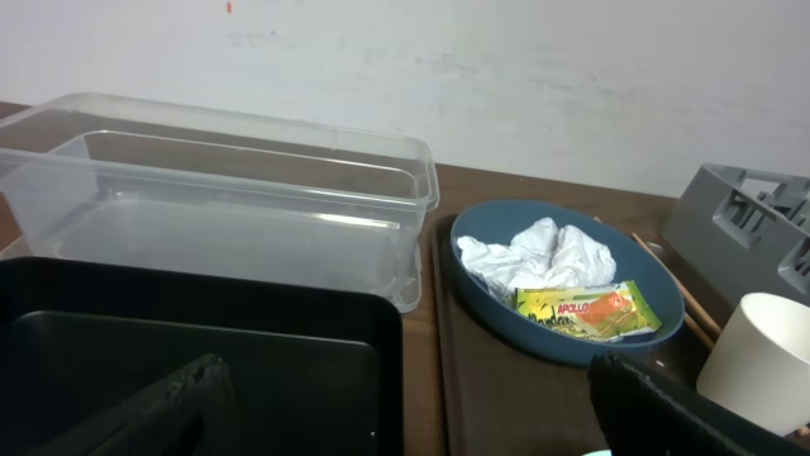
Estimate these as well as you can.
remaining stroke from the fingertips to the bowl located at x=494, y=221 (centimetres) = 32.3
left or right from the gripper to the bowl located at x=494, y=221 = right
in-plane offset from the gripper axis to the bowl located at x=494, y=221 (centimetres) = right 9.0 / down 11.1
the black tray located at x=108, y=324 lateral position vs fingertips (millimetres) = left 209
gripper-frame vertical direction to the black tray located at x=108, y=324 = down
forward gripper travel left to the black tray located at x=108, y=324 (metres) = 0.154
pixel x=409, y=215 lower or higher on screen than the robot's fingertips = higher
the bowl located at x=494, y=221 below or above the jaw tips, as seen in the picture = above
